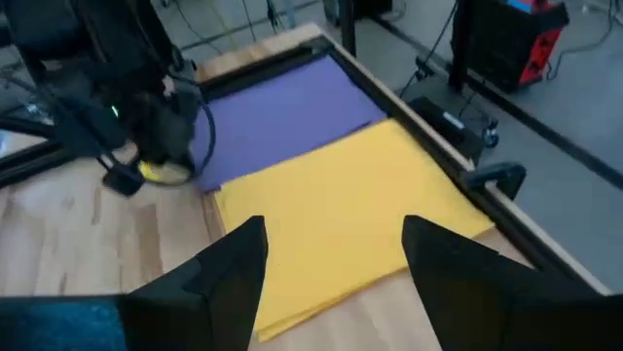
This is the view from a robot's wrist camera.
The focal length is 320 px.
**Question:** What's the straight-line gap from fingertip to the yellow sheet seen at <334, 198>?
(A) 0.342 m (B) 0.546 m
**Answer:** A

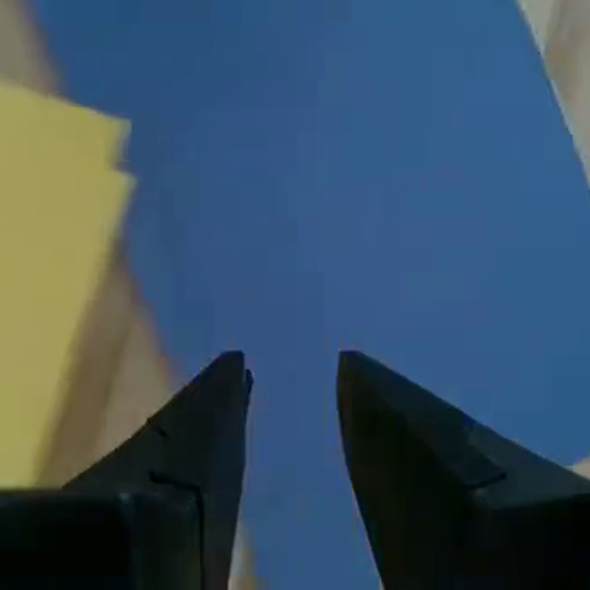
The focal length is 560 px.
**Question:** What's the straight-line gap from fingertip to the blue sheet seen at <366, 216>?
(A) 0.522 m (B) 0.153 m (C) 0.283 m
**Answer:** B

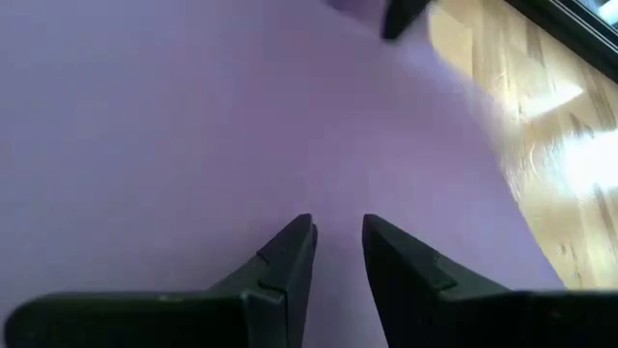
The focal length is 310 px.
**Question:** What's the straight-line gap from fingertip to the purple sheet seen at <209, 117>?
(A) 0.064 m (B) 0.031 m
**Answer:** A

